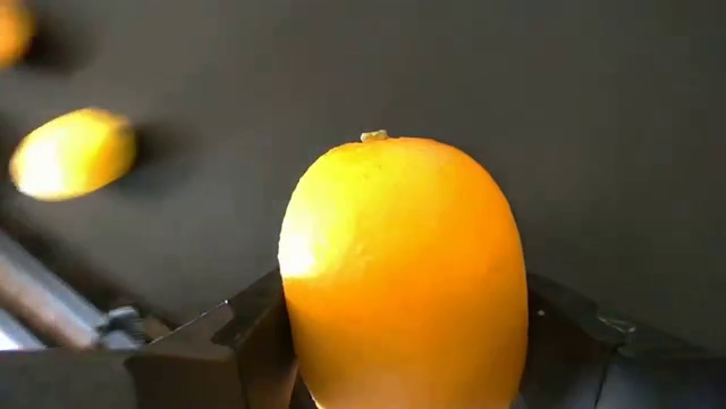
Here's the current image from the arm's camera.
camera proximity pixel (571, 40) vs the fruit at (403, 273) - the fruit at (403, 273)
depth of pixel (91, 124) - 23 centimeters
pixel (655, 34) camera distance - 16 centimeters
